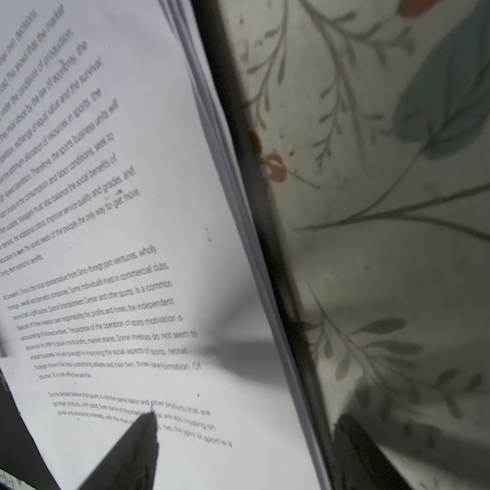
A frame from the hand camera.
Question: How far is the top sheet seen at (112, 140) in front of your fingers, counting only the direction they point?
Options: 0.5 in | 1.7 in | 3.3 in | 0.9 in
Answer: 1.7 in

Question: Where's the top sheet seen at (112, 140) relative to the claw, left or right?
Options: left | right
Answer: left

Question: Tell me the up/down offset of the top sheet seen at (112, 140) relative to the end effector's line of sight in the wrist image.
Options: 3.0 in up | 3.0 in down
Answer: 3.0 in up

